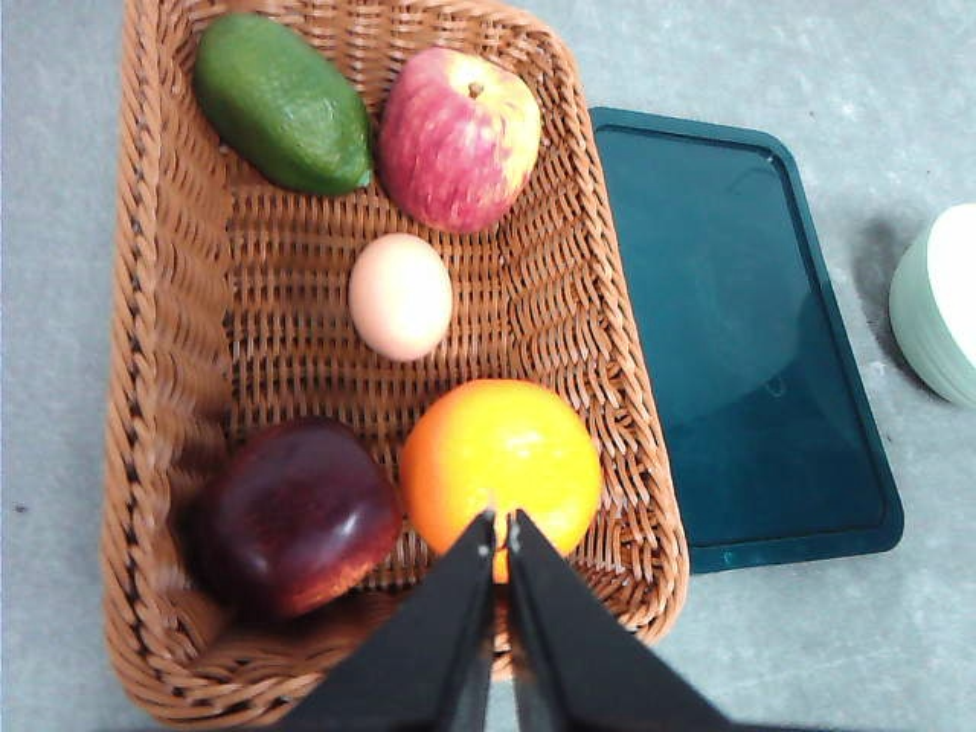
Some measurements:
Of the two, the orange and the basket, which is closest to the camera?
orange
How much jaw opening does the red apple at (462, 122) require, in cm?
6.8
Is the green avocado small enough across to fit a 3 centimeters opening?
No.
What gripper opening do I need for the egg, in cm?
4.3
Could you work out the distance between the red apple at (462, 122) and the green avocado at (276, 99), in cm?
7.5
